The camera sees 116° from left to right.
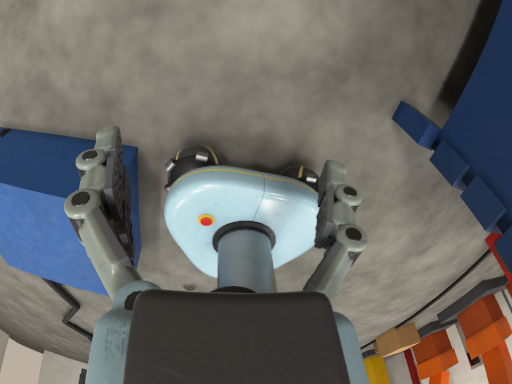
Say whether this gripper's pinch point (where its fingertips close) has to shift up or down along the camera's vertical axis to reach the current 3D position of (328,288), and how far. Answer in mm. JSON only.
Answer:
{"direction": "down", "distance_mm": 50}

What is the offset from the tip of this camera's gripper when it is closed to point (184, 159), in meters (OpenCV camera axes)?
(-0.189, -0.078, 0.563)

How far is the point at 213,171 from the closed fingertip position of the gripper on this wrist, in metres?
0.512

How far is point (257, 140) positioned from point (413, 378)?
8.275 meters

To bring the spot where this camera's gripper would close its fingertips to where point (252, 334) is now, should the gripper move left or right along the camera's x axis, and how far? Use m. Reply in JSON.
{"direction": "right", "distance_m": 0.018}

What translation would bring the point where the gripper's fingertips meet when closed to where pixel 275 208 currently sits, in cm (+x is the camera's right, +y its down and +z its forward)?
(7.1, 6.1, 53.9)

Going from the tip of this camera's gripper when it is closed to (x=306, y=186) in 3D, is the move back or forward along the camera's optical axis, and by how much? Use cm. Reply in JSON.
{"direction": "forward", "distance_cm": 57.4}

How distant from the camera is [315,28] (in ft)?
1.955

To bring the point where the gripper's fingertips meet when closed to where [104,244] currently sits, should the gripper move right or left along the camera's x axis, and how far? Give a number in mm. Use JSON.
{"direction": "left", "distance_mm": 27}

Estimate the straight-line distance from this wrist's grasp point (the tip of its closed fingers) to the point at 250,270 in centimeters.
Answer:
50.6

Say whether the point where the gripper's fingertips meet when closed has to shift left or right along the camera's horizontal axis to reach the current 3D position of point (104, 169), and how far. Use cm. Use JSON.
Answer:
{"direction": "left", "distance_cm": 4.4}

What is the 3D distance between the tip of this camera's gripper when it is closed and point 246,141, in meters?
0.706

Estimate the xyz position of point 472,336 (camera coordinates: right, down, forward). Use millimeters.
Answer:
(3283, 2191, 2366)

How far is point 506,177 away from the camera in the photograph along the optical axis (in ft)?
1.312

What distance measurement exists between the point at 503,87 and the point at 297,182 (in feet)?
2.205

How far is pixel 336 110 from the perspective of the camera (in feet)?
2.542

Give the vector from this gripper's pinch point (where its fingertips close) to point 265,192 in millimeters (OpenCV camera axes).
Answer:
(43, 17, 503)

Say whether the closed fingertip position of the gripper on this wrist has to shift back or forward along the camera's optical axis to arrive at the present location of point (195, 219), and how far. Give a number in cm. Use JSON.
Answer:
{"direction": "forward", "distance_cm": 54.5}

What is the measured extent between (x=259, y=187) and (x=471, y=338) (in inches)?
170.05

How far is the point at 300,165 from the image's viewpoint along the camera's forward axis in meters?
0.915
